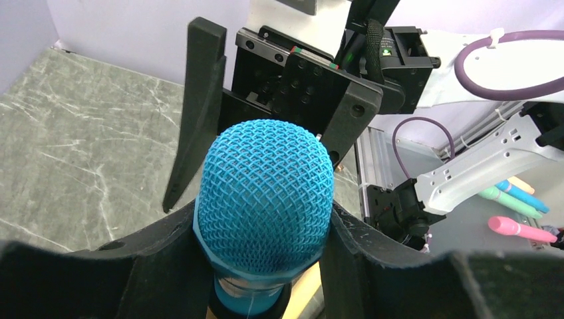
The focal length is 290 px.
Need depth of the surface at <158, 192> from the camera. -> 49.6 centimeters
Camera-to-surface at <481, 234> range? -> 69.9 centimeters
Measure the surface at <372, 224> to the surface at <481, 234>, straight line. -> 31.8 centimeters
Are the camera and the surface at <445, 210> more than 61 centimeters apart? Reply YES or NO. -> NO
